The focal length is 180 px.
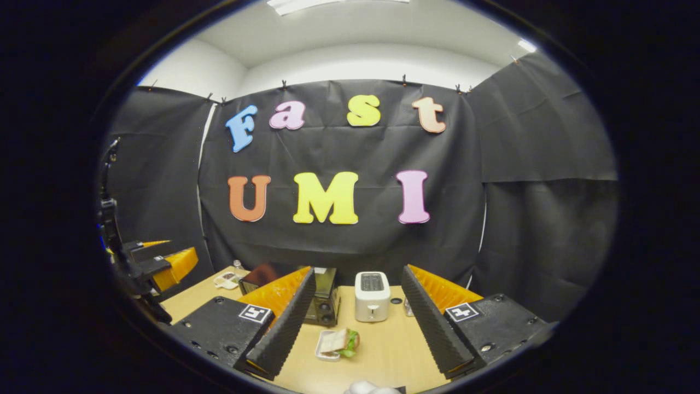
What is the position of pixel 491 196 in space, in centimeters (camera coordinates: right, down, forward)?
(77.2, -3.3, 74.6)

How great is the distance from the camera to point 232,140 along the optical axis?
0.919 metres

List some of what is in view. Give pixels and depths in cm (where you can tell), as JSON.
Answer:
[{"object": "small bottle", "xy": [237, 266], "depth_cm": 57.0}, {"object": "small white tray", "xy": [322, 343]}, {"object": "white toaster", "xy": [372, 295], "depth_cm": 50.6}, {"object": "oven", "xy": [322, 303], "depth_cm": 45.0}, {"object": "small glass", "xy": [407, 309]}]

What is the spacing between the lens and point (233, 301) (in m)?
0.065

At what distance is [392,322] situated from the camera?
502 millimetres

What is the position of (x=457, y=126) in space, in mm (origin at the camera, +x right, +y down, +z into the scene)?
(650, -528, 844)

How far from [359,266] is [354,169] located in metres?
0.591

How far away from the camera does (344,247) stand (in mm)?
891

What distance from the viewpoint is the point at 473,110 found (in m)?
0.815

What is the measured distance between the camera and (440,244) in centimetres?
86.2

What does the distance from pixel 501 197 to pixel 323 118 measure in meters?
1.111

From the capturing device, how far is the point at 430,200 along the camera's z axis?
0.869 meters

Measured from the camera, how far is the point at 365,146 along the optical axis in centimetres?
91.2

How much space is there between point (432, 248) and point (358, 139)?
0.797m

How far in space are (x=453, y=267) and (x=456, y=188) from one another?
0.532m
